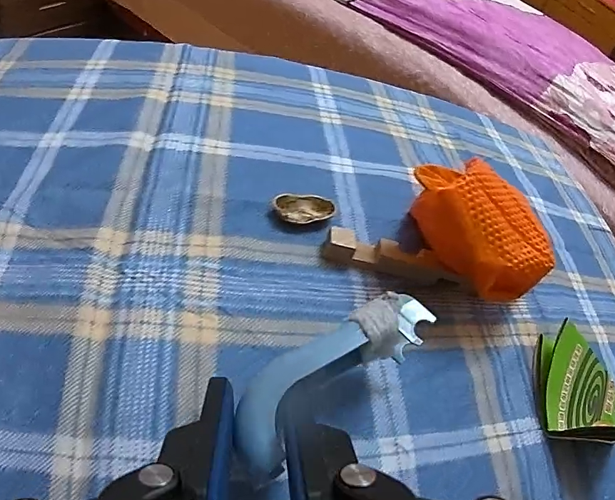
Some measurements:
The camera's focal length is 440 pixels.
Depth to pixel 93,240, please. 158 millimetres
Pick the farther one: pixel 96,422 or pixel 78,288. pixel 78,288
What distance separates pixel 52,367 from the camera? 121 millimetres
how far is it pixel 52,367 to pixel 440,235 150 millimetres
Pixel 440,235 and pixel 205,459: which one is nearer to the camera? pixel 205,459
What distance is pixel 98,135 from the camera at? 200 millimetres
Kindly provide the distance between pixel 96,422 and pixel 93,240. 74 millimetres
